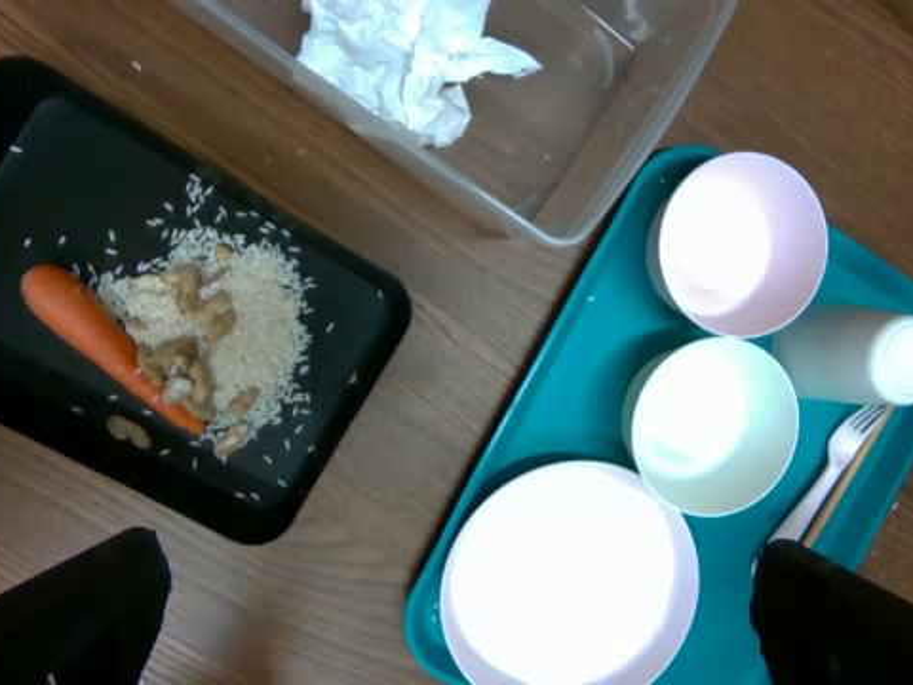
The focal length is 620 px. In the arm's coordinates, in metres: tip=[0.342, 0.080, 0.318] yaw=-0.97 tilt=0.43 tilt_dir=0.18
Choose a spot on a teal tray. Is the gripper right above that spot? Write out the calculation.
Teal tray: at (619, 326)
Spot straight below the gripper: (370, 364)
Offset right in the image ≈ 0.174 m
Offset up in the image ≈ 0.026 m
Image right, in the arm's axes = (cos(yaw), sin(yaw)) = (cos(-0.97), sin(-0.97)) = (0.565, -0.825)
Image up, in the arm's axes = (-sin(yaw), cos(yaw)) = (0.825, 0.565)
Move = offset right × image right + offset up × image up = 0.174 × (0.565, -0.825) + 0.026 × (0.825, 0.565) = (0.120, -0.129) m
Goal = tip + move = (0.342, 0.080) + (0.120, -0.129) = (0.462, -0.049) m
Length of the move = √(0.120² + (-0.129)²) = 0.176 m
Lined up (within 0.02 m)? 0.176 ≥ 0.02, so no
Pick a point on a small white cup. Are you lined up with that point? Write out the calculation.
Small white cup: at (737, 244)
Spot straight below the gripper: (370, 364)
Offset right in the image ≈ 0.255 m
Offset up in the image ≈ 0.086 m
Image right, in the arm's axes = (cos(yaw), sin(yaw)) = (cos(-0.97), sin(-0.97)) = (0.565, -0.825)
Image up, in the arm's axes = (-sin(yaw), cos(yaw)) = (0.825, 0.565)
Move = offset right × image right + offset up × image up = 0.255 × (0.565, -0.825) + 0.086 × (0.825, 0.565) = (0.215, -0.162) m
Goal = tip + move = (0.342, 0.080) + (0.215, -0.162) = (0.557, -0.082) m
Length of the move = √(0.215² + (-0.162)²) = 0.269 m
Lined up (within 0.02 m)? 0.269 ≥ 0.02, so no
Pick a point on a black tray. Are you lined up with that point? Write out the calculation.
Black tray: at (48, 170)
Spot straight below the gripper: (370, 364)
Offset right in the image ≈ -0.194 m
Offset up in the image ≈ 0.118 m
Image right, in the arm's axes = (cos(yaw), sin(yaw)) = (cos(-0.97), sin(-0.97)) = (0.565, -0.825)
Image up, in the arm's axes = (-sin(yaw), cos(yaw)) = (0.825, 0.565)
Move = offset right × image right + offset up × image up = -0.194 × (0.565, -0.825) + 0.118 × (0.825, 0.565) = (-0.012, 0.227) m
Goal = tip + move = (0.342, 0.080) + (-0.012, 0.227) = (0.330, 0.307) m
Length of the move = √((-0.012)² + 0.227²) = 0.227 m
Lined up (within 0.02 m)? 0.227 ≥ 0.02, so no
